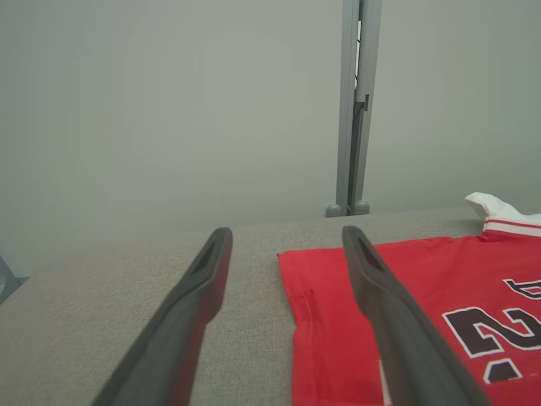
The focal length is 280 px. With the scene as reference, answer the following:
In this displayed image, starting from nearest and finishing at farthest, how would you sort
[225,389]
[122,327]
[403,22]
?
[225,389], [122,327], [403,22]

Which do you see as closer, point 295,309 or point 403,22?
point 295,309

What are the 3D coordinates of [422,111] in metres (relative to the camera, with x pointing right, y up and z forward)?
(0.344, 0.208, 0.600)

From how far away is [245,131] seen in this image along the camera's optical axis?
62.4cm

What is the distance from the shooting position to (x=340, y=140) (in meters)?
0.632

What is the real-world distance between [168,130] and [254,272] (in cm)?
44.4

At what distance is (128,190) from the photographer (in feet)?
2.278

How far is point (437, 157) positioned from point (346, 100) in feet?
0.894

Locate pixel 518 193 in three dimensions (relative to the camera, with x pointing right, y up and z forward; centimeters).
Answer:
(66.8, 2.7, 67.6)

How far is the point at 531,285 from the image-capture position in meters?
0.239

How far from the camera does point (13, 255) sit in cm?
79.4

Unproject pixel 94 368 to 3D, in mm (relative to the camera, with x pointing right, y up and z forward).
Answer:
(-146, -137, 228)

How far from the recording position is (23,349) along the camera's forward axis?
25.9 cm

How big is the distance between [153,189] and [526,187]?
0.965 meters

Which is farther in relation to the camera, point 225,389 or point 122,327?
point 122,327

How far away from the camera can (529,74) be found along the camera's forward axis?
0.549 m

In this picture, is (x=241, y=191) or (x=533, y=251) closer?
(x=533, y=251)

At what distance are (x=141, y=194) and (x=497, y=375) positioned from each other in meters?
0.723

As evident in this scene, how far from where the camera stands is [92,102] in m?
0.603

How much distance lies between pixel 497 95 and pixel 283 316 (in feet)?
2.252

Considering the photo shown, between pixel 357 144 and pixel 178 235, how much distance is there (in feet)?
1.486

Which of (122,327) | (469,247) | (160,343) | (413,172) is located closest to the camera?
(160,343)

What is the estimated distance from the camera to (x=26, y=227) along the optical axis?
74.9 cm
